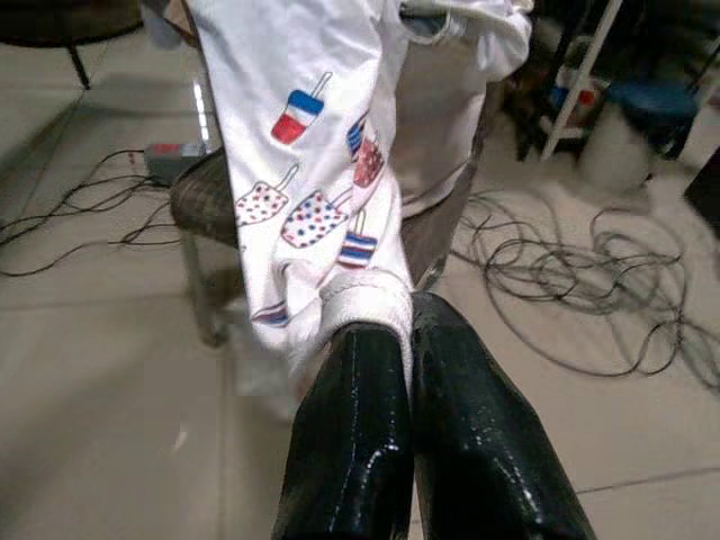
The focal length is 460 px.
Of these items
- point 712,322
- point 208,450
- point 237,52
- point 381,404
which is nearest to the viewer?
point 381,404

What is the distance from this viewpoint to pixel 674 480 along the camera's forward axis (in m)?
0.84

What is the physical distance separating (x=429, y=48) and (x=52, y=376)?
0.91 meters

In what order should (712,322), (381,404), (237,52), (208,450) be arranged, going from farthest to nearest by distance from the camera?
(712,322), (208,450), (237,52), (381,404)

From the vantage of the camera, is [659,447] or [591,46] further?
[591,46]

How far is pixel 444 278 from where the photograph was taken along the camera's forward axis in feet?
3.75

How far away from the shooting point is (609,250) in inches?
49.55

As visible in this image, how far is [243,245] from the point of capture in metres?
0.38

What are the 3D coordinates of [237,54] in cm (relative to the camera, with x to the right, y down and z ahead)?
(-11.1, -19.2, 41.1)

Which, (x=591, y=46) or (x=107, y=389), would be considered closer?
(x=107, y=389)

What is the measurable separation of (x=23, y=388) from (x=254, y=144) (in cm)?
78.0

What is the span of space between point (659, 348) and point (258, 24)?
108.3cm

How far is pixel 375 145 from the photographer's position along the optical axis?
0.44 meters

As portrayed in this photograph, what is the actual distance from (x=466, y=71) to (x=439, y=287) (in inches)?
27.77

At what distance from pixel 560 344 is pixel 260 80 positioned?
892 mm

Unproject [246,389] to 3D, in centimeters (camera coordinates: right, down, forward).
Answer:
(-22.3, 24.4, 89.3)

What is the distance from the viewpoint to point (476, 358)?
69 mm

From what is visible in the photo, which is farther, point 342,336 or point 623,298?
point 623,298

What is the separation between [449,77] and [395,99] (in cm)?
6.1

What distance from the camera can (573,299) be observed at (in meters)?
1.13

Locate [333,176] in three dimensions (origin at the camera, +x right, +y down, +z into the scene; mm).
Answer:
(-24, -81, 412)

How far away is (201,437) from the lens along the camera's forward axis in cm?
83.2

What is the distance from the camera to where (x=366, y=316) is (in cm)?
7.7
